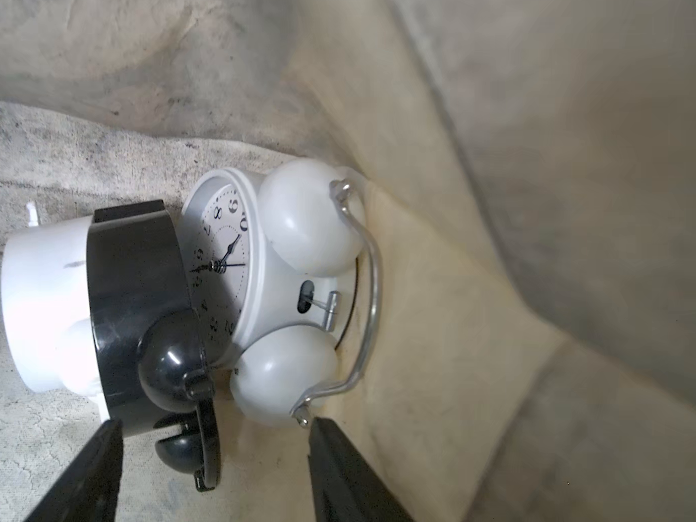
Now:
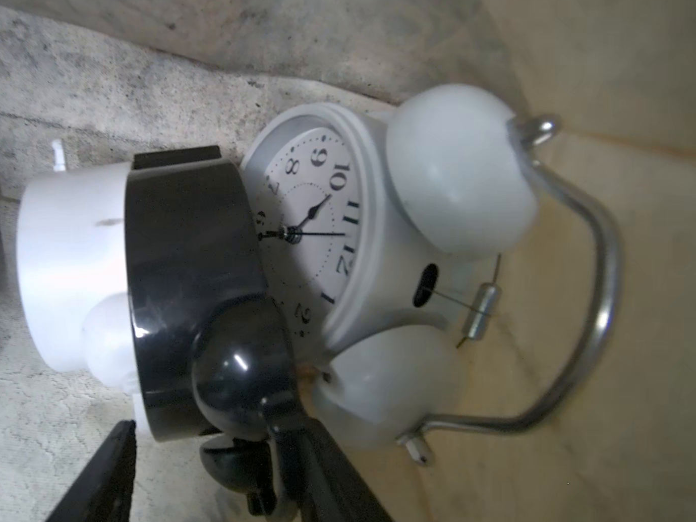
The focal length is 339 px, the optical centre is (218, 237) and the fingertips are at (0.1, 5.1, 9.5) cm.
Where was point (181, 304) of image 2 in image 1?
[130, 320]
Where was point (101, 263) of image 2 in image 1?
[68, 296]
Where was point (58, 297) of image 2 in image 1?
[37, 325]
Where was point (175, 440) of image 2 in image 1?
[135, 437]
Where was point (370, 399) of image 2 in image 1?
[269, 383]
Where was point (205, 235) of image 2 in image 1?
[149, 267]
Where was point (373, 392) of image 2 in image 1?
[271, 377]
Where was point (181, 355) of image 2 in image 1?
[131, 357]
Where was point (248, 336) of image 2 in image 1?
[176, 336]
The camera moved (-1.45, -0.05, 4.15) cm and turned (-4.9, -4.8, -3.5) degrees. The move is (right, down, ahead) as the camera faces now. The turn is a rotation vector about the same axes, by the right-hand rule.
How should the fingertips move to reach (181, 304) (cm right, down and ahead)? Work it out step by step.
Same point in image 1: (130, 320)
Lens distortion: small
With the camera's turn undone = (130, 320) rotated by (4.9, 4.8, 3.5) degrees = (157, 284)
Disparity in x = 157 - 181 = -24 px
Pixels from centre = 157 - 218 = -61 px
Depth = (focal length * move right - pixels from centre * move ahead) / disparity = (339 * (-1.45) - (-61) * 4.15) / (-24) = (-491.55 - (-253.15)) / (-24) = -238.4 / (-24) = 9.9 cm
Right of the camera ~ -1.1 cm
Down from the camera ~ 1.8 cm
From the fingertips = (right, down, depth) - fingertips = (-1.1, 1.8, 9.9) - (0.1, 5.1, 9.5) = (-1.2, -3.3, 0.4) cm
Between the fingers? no
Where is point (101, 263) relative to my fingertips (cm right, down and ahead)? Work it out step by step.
Same point in image 1: (68, 296)
Lens distortion: small
With the camera's turn undone = (68, 296) rotated by (4.9, 4.8, 3.5) degrees = (100, 257)
Disparity in y = 257 - 263 = -6 px, too small to triangulate
Estimated depth ~ 11.7 cm
Right of the camera = (x - centre x) * depth / focal length = (101 - 218) * 11.7 / 339 = -4.0 cm
Down from the camera = (y - centre y) * depth / focal length = (263 - 237) * 11.7 / 339 = 0.9 cm
From the fingertips = (right, down, depth) - fingertips = (-4.0, 0.9, 11.7) - (0.1, 5.1, 9.5) = (-4.1, -4.2, 2.2) cm
Between the fingers? no
